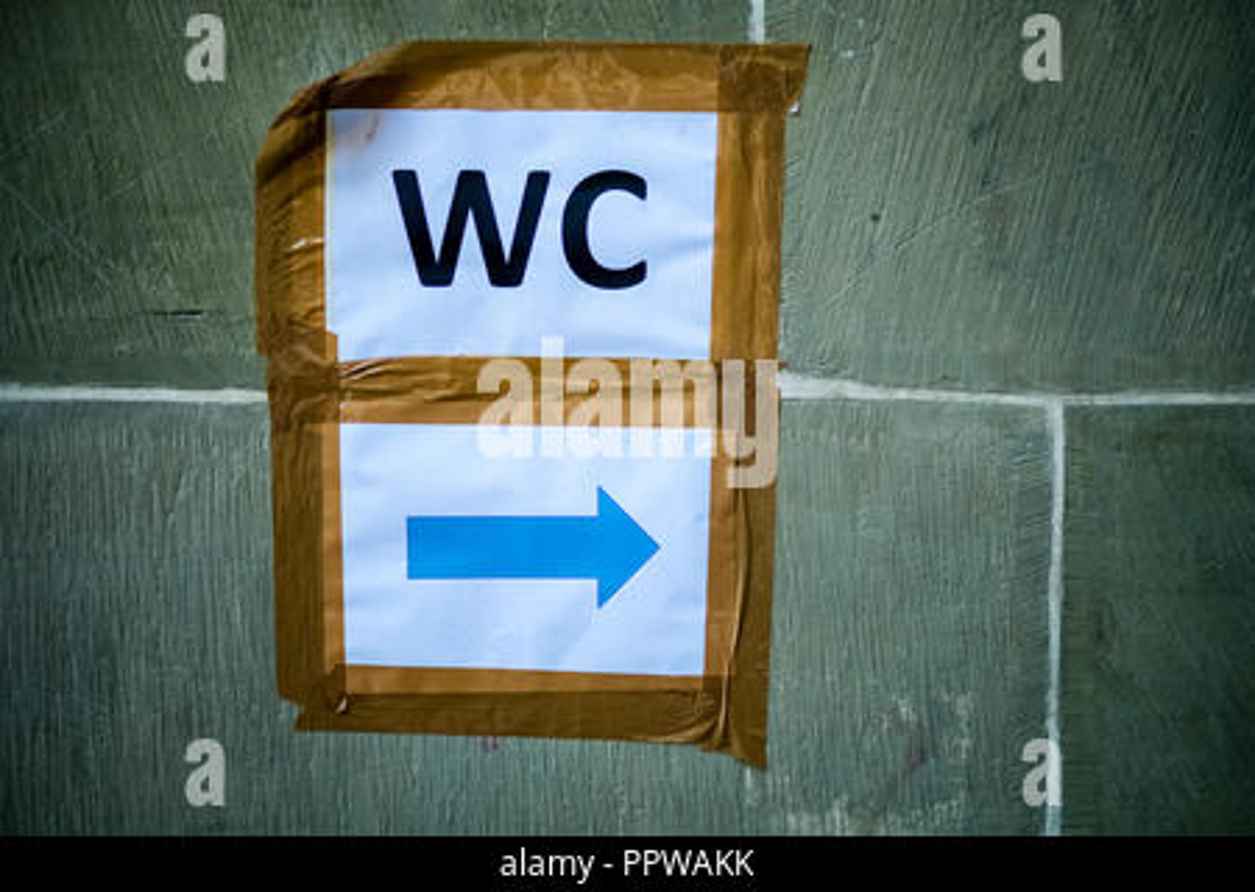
The distance from the point at [941, 745] to the white paper sign at [545, 260] is 47 centimetres.
Between the point at [1016, 79] and the point at [1063, 405], the distance is 23 centimetres.
The distance between the lens and the point at [1016, 79] is 52 centimetres.
From the lens, the white paper sign at [545, 260] is about 53 centimetres away.
In this image, the depth of the point at [1063, 405] is roughly 53 centimetres.
The point at [612, 748] lies at roughly 56 centimetres from the camera.
